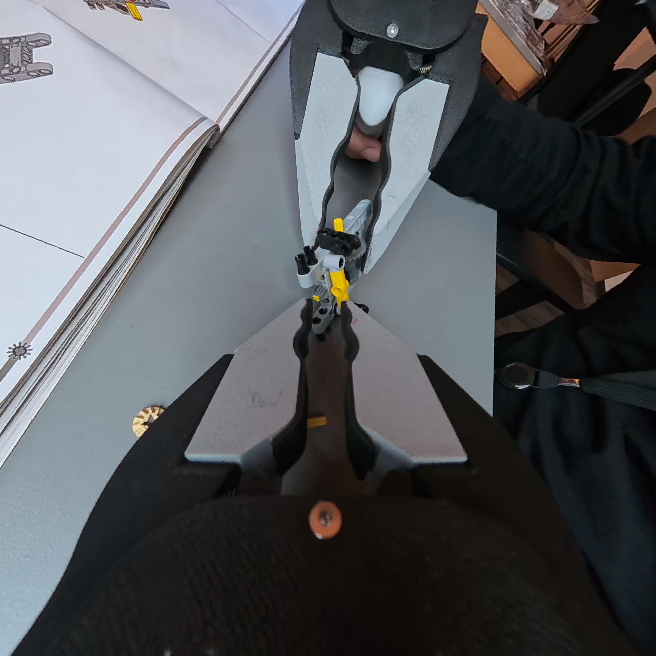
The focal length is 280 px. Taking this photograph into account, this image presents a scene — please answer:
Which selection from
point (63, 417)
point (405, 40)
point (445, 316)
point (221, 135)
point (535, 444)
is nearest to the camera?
point (63, 417)

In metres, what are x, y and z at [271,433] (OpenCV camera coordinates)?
(-0.014, 0.026, 0.069)

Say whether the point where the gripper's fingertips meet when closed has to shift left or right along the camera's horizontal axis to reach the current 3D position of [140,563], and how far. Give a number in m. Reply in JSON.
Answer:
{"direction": "left", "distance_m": 0.030}

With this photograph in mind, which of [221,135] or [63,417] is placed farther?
[221,135]

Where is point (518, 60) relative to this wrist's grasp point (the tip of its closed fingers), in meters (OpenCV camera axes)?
(0.295, -0.398, 0.274)

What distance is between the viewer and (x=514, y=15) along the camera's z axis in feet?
1.58

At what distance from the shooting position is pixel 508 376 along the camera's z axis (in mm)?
289

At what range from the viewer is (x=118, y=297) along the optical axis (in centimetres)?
12.6

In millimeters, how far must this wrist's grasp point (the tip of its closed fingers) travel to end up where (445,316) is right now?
131

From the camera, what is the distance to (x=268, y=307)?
160 millimetres

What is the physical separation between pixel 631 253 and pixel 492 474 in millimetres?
429

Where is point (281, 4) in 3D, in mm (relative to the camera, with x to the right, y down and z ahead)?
(-44, -306, 260)

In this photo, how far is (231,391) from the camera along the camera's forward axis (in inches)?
3.18

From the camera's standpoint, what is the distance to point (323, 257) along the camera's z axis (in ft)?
0.46

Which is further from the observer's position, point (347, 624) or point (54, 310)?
point (54, 310)

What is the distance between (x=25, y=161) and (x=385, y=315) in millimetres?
201

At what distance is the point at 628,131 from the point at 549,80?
372.8cm

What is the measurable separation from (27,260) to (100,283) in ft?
0.07

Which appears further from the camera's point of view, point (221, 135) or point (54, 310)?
point (221, 135)

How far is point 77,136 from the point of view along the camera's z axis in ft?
0.42

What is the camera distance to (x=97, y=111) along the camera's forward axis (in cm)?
13.4

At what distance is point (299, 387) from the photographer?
0.08 meters

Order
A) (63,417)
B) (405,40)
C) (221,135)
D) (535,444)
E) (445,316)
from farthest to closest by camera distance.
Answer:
1. (535,444)
2. (445,316)
3. (221,135)
4. (405,40)
5. (63,417)

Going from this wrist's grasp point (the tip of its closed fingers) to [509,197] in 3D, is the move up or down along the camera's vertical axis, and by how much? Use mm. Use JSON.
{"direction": "up", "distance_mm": 139}

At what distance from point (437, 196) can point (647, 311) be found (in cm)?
22.0

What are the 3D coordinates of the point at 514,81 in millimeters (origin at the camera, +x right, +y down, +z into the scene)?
(301, -398, 445)

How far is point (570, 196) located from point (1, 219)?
0.47 metres
